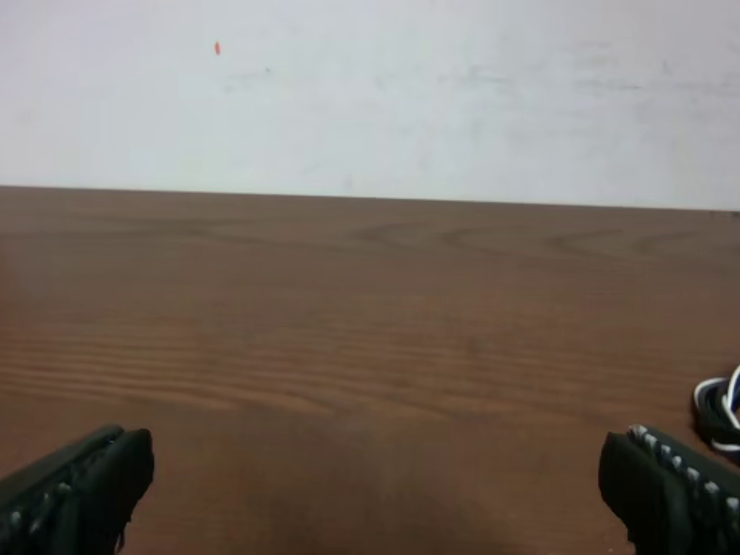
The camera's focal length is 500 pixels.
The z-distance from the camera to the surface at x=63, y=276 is 46 centimetres.
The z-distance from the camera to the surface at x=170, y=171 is 61 centimetres.
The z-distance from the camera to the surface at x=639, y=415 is 32 centimetres.
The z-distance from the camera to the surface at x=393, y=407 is 33 centimetres.
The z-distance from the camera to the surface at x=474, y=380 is 35 centimetres.
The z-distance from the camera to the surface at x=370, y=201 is 61 centimetres.
